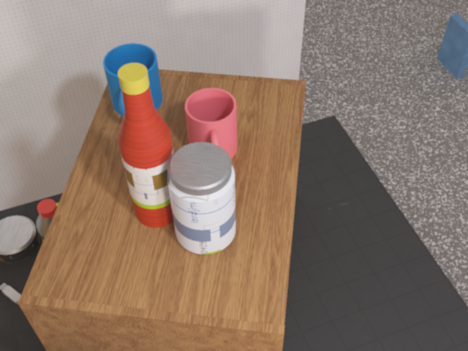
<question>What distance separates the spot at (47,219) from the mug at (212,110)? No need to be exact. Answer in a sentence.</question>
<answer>That's roughly 350 mm.</answer>
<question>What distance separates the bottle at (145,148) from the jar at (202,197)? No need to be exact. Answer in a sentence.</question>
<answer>That's roughly 83 mm.</answer>
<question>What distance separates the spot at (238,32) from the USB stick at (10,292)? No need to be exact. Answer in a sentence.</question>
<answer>That's roughly 701 mm.</answer>
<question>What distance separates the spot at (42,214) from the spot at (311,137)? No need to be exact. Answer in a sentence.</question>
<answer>That's roughly 573 mm.</answer>
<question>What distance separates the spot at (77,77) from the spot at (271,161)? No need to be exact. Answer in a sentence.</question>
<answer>That's roughly 578 mm.</answer>
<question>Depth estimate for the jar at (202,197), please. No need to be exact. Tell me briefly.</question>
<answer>Depth: 653 mm.</answer>
